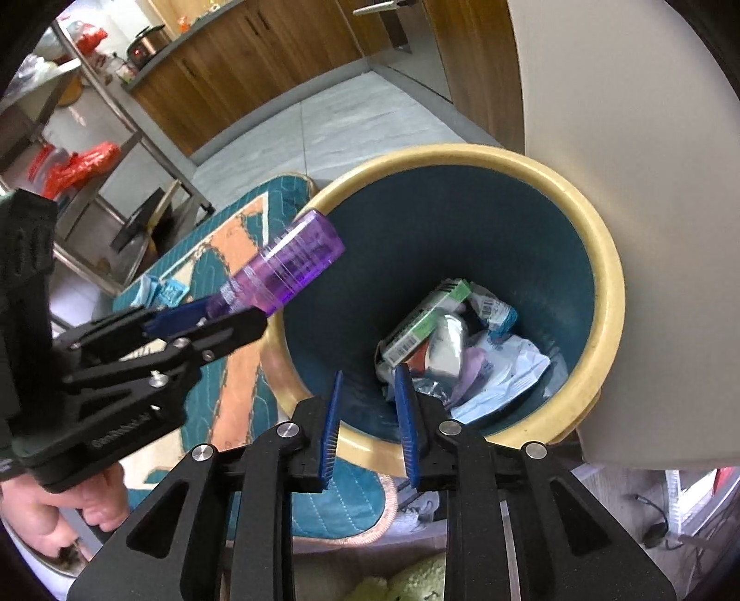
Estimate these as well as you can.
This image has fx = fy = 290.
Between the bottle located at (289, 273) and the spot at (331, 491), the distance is six inches.
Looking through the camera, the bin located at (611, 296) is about five inches away.
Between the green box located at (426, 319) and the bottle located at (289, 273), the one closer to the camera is the bottle.
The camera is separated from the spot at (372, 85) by forty-one inches.
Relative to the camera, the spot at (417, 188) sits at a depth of ten inches.
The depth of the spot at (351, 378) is eleven inches.
